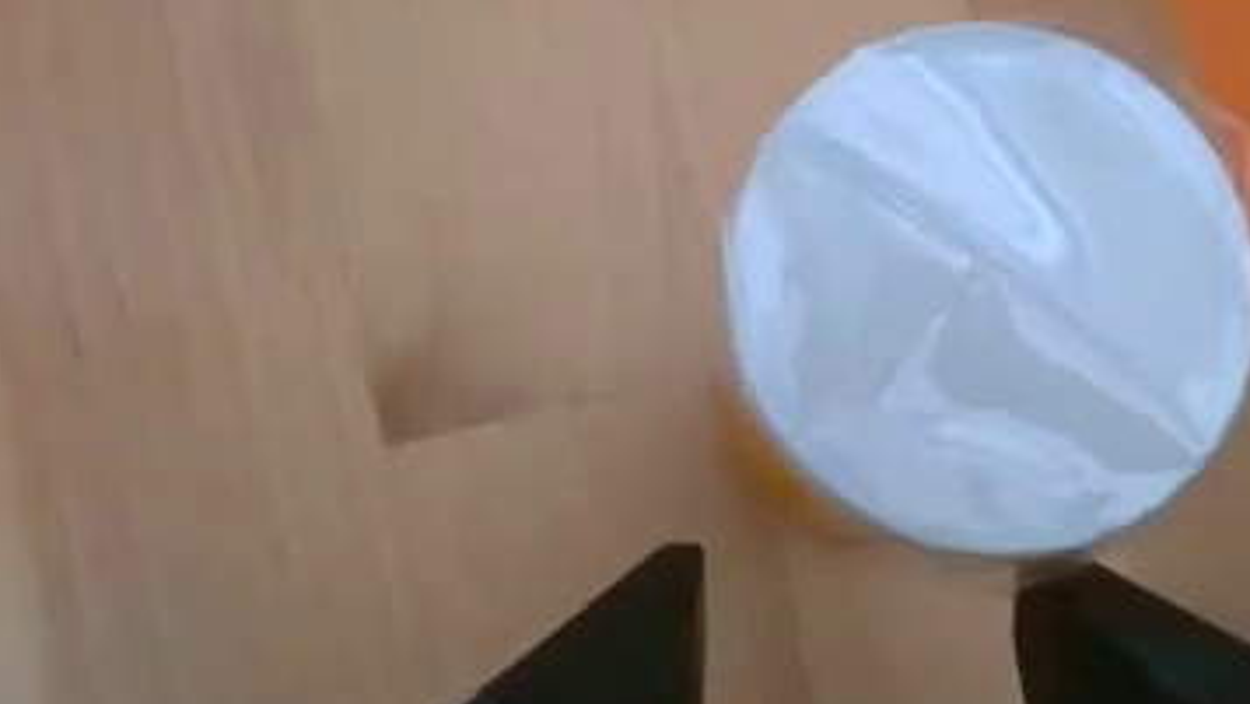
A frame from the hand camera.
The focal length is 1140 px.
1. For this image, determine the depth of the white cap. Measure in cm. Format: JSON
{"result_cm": 9.0}
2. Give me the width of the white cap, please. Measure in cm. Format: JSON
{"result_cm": 4.3}
